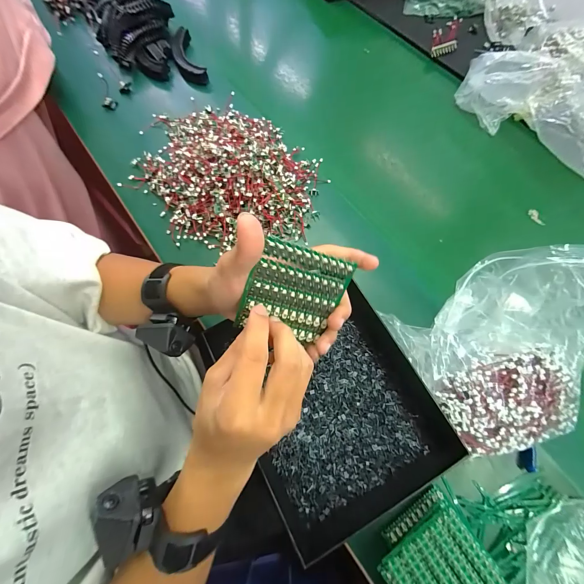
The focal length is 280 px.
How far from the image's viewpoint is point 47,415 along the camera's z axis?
211 mm

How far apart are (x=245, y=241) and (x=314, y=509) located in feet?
0.96

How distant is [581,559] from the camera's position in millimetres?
290

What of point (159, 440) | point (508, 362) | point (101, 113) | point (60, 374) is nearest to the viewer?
point (60, 374)

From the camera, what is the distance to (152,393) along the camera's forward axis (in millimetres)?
379

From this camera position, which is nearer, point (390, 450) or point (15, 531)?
point (15, 531)

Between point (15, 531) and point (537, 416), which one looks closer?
point (15, 531)

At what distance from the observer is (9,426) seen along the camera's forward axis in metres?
0.18

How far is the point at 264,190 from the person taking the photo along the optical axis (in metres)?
0.42

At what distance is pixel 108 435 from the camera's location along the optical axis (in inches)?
10.25

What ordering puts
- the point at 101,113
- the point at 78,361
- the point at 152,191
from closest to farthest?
the point at 78,361
the point at 152,191
the point at 101,113

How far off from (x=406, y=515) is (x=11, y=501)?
0.35 meters

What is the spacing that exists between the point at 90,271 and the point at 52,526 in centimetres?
21.8

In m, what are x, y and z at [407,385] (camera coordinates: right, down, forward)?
(0.134, 0.108, 0.327)

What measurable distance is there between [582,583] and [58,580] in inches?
18.46

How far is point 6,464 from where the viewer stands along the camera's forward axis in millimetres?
180

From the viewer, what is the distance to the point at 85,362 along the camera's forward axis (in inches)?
10.45

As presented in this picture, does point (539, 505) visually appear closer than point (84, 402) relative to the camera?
No

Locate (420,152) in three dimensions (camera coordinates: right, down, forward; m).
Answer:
(0.287, -0.310, 0.628)

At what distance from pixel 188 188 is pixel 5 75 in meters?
0.32

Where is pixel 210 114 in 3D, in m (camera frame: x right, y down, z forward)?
(-0.152, -0.332, 0.527)

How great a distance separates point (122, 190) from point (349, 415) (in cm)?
49.2

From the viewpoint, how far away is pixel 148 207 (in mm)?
475
